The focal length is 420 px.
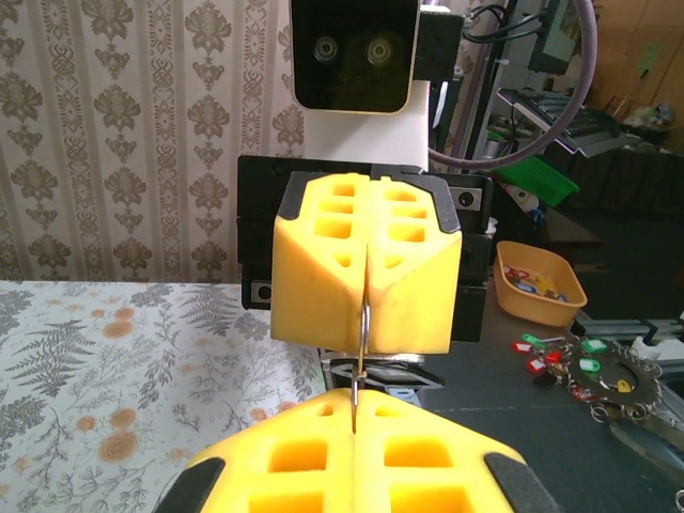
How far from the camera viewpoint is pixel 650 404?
24.68 inches

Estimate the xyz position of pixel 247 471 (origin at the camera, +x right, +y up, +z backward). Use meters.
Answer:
(-0.015, -0.032, -0.061)

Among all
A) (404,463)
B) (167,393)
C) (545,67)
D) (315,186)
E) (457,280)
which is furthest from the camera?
(545,67)

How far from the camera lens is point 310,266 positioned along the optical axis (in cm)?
9.6

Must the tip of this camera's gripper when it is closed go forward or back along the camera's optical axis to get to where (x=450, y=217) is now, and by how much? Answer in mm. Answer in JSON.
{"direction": "forward", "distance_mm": 21}

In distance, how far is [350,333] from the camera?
0.088 meters

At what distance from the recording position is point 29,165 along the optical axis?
26.88 inches

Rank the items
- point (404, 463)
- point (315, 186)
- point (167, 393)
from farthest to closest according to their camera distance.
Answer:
point (167, 393) > point (315, 186) > point (404, 463)

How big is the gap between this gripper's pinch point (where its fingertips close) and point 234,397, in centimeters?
51.4

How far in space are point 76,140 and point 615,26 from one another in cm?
466.0

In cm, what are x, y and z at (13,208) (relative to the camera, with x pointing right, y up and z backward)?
(-57.4, 8.3, -71.1)

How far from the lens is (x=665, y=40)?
350.8 cm

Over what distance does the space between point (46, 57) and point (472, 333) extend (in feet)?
2.452

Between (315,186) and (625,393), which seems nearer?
(315,186)

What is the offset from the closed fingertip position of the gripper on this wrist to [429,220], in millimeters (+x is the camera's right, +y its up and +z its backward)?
(21, 44, -20)

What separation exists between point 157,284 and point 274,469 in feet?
2.478

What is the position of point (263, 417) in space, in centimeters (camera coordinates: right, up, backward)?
(-10.7, -20.8, -53.9)

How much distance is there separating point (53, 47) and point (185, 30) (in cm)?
19.2

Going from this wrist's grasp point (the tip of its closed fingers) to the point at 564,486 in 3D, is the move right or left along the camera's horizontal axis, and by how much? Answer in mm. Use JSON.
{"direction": "right", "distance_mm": 271}

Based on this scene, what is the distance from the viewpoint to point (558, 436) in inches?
22.85

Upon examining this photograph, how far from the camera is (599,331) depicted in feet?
2.627

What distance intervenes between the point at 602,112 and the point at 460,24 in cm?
98.0

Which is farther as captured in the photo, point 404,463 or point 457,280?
point 457,280

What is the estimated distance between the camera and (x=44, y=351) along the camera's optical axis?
22.77 inches

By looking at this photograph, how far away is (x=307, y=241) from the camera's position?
10.1 cm

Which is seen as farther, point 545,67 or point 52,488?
point 545,67

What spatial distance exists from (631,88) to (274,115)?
14.195 ft
